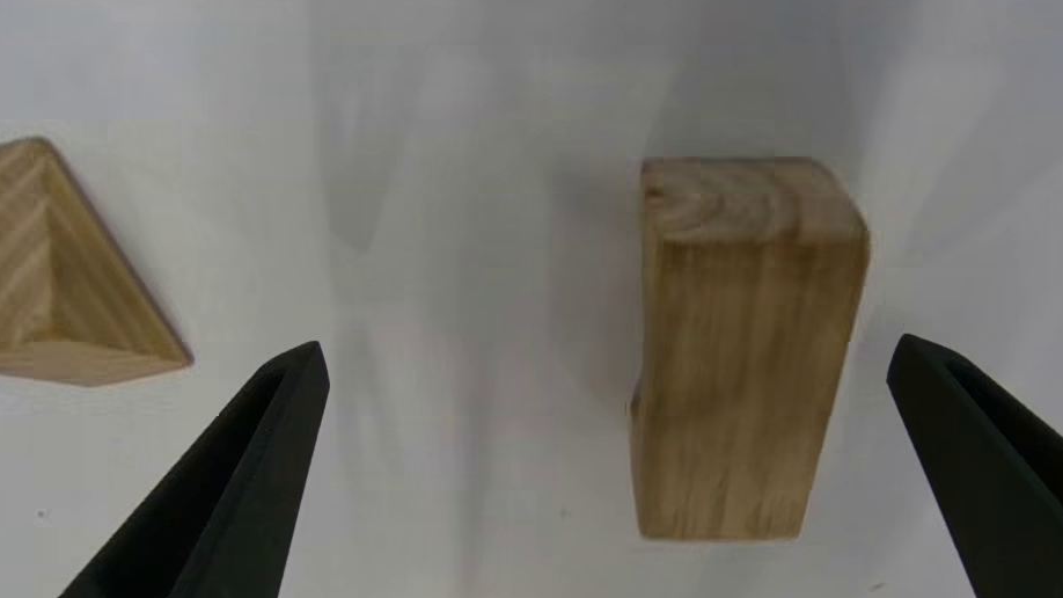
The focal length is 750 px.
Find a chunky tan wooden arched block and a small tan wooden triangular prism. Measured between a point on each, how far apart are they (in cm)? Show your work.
Chunky tan wooden arched block: at (745, 341), depth ≈ 10.8 cm
Small tan wooden triangular prism: at (36, 267), depth ≈ 12.1 cm
Offset across the image ≈ 11.3 cm
Depth offset = 12.1 - 10.8 = 1.3 cm
Total distance = sqrt(offset across the image^2 + depth offset^2) = sqrt(11.3^2 + 1.3^2) = 11.4 cm
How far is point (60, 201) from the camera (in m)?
0.127
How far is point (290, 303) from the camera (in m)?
0.144
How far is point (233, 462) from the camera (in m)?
0.098
